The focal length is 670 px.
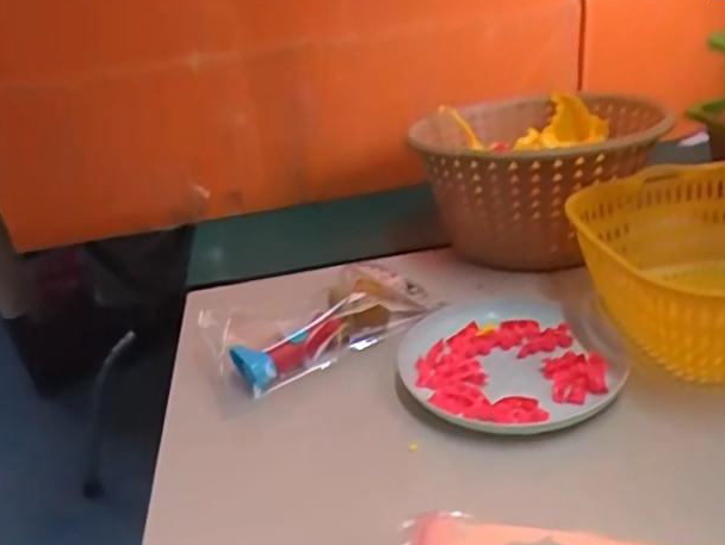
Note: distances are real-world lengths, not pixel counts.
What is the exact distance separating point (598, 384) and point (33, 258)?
1371 millimetres

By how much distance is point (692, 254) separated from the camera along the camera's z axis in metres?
0.538

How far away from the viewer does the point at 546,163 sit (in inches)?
19.93

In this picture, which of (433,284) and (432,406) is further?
(433,284)

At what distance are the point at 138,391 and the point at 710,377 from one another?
1412mm

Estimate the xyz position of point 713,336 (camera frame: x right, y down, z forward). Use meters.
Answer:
(0.204, 0.037, 0.389)

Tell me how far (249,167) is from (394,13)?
289mm

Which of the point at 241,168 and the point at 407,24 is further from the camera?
the point at 241,168

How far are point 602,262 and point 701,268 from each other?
3.30 inches

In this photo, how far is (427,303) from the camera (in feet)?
1.756

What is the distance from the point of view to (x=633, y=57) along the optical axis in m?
0.796

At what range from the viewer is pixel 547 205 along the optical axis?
53.2 cm

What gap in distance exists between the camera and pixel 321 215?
0.846m

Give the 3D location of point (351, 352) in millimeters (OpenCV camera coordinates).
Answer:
(-8, 59, 497)

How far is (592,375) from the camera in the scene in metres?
0.432

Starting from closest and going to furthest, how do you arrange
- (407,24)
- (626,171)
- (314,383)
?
(314,383) → (626,171) → (407,24)

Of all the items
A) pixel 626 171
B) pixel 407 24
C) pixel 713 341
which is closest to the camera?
pixel 713 341

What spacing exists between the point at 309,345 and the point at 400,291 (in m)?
0.097

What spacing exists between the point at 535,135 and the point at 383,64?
0.280 metres

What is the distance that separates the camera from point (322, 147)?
914mm

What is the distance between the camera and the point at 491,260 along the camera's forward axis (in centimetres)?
59.1

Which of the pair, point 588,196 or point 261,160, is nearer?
point 588,196

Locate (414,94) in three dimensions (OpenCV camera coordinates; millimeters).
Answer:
(75, -257, 972)
